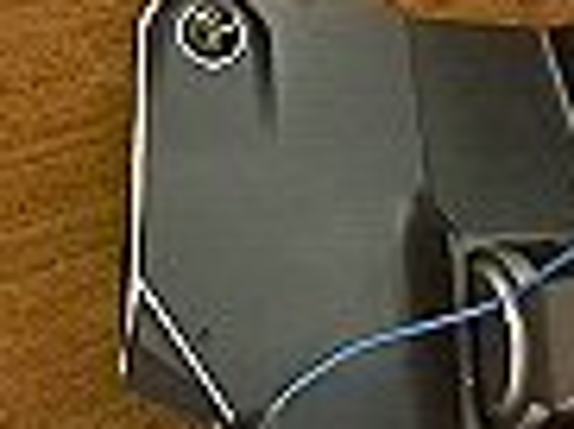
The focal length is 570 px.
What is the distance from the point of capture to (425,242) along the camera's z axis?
16.81 inches

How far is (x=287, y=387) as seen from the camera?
0.393 metres

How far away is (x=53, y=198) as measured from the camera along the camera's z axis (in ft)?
2.371

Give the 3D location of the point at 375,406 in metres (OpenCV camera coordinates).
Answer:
(0.061, 0.131, 0.392)

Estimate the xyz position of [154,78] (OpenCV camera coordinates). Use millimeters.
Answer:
(-98, -102, 442)

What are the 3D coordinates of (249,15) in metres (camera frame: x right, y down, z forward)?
(-0.030, -0.160, 0.462)

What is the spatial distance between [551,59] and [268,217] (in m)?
0.350

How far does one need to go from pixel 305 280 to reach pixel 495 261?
13.3 centimetres

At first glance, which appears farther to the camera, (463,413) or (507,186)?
(507,186)

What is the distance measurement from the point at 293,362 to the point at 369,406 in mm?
60

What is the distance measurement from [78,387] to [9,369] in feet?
0.418

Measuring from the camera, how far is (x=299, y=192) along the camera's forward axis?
1.421ft

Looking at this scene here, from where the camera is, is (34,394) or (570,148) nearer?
(570,148)

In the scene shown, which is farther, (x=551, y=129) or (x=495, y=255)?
(x=551, y=129)

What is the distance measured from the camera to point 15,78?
643mm

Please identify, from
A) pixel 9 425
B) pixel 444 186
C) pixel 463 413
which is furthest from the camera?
pixel 9 425

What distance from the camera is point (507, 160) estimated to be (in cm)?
50.6

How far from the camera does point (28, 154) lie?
0.706 m

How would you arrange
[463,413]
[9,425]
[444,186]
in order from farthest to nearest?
1. [9,425]
2. [444,186]
3. [463,413]

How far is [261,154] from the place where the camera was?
43.8 cm

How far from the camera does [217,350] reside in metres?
0.398

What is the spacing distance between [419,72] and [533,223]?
17.3cm

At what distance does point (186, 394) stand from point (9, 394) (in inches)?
14.74
